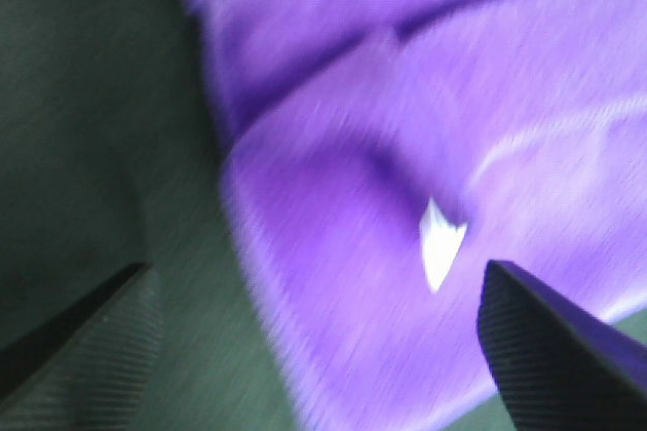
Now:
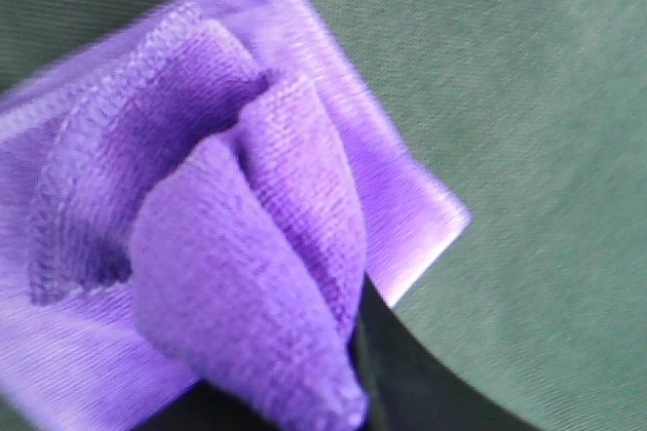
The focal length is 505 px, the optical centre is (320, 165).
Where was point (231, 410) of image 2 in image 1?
on the gripper
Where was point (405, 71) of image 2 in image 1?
out of view
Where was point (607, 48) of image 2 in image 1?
out of view
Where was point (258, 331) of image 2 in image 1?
moved
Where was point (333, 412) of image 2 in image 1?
moved
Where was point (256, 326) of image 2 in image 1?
moved
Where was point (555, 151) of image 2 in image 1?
out of view
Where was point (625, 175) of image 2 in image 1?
out of view
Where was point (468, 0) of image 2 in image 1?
out of view
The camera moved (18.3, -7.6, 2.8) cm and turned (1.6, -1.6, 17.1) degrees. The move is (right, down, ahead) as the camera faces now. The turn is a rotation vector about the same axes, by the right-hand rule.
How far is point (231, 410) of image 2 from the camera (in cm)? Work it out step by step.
Same point in image 1: it moves with the camera, so can't triangulate
Depth by eye ~ 6.3 cm
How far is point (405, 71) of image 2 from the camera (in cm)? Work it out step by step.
Same point in image 1: out of view, so can't triangulate
Depth by eye ~ 20.7 cm
